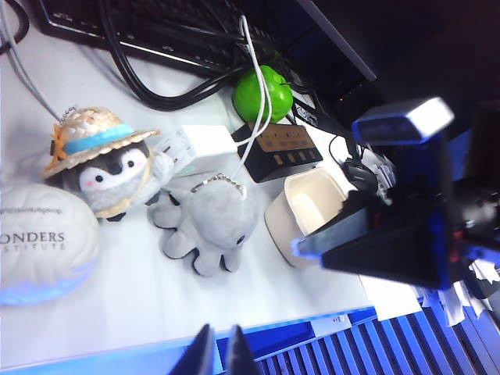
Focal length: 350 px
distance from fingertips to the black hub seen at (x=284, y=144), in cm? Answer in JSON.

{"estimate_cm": 40.8}

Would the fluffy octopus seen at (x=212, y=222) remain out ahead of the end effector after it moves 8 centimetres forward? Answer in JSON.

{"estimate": true}

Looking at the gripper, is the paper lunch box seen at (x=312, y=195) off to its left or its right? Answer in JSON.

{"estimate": "right"}

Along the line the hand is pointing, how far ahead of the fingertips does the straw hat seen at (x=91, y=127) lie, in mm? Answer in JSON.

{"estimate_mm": 129}

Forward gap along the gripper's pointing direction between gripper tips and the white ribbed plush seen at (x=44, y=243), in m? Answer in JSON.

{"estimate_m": 0.058}

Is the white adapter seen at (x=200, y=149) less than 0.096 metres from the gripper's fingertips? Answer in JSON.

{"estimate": false}

